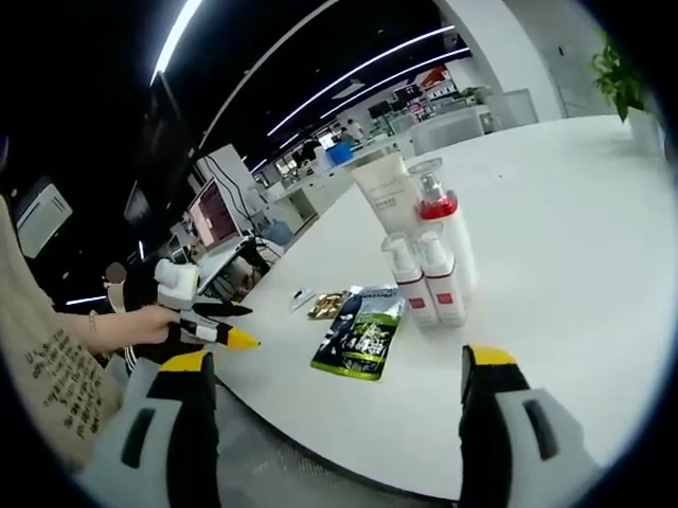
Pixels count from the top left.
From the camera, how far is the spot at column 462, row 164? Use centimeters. Approximately 59.7 cm
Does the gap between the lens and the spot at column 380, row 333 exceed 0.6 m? Nope
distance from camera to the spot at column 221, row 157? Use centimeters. Approximately 388.7 cm
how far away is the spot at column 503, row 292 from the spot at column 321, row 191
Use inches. Approximately 115.1 in
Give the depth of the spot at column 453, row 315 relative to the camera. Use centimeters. Approximately 20.2 cm
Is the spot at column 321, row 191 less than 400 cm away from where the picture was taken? Yep
